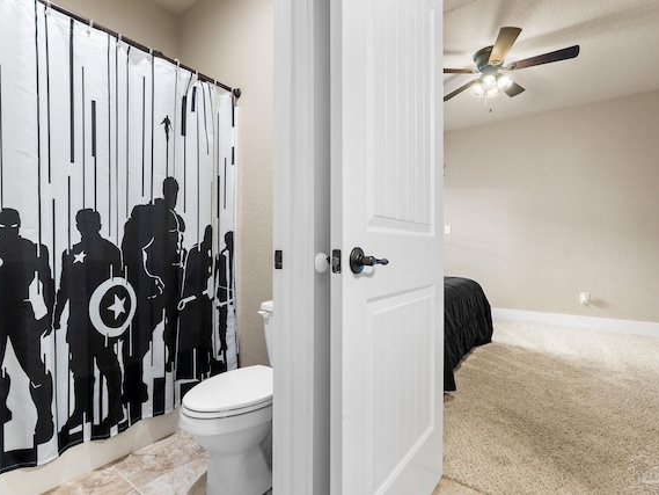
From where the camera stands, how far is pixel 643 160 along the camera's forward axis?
3976mm

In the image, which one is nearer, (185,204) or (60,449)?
(60,449)

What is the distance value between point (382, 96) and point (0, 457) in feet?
6.06

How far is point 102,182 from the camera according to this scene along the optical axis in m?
1.56

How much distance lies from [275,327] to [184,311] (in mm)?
1031

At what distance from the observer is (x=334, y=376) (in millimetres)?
895

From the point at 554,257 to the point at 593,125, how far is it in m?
1.60

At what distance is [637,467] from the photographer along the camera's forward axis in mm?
1587

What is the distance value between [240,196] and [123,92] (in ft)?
2.46

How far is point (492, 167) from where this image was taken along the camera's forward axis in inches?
192

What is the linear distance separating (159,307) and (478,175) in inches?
179

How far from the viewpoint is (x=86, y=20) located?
1504mm

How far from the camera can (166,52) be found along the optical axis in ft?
7.95

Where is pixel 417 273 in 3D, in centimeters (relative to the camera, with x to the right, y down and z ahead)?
(31, 9, 126)

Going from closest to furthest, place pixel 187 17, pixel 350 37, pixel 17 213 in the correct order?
1. pixel 350 37
2. pixel 17 213
3. pixel 187 17

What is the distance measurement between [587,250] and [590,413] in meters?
2.81

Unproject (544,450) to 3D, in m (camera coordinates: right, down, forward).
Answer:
(1.02, 0.97, 1.72)

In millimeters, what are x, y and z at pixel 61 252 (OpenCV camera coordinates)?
(-1102, 19, 1439)

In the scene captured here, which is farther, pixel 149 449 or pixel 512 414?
pixel 512 414

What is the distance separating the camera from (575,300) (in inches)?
171

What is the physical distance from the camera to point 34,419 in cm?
135

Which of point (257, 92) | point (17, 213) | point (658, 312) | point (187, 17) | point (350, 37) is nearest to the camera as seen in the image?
point (350, 37)

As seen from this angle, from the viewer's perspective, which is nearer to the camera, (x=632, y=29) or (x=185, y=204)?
(x=185, y=204)
